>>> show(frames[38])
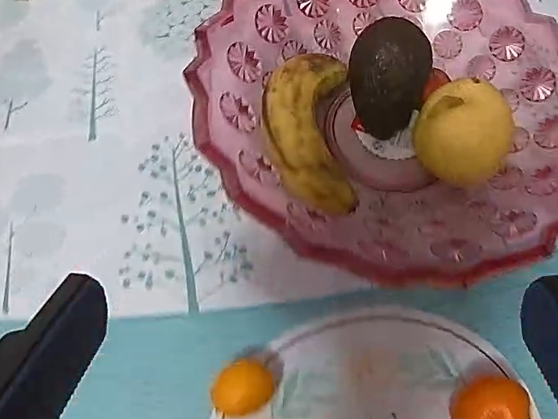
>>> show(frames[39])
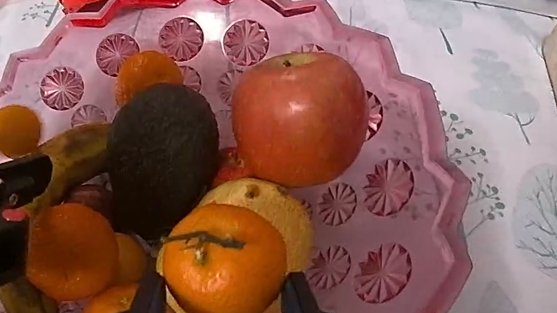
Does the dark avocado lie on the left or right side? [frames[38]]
right
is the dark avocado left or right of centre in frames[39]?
left
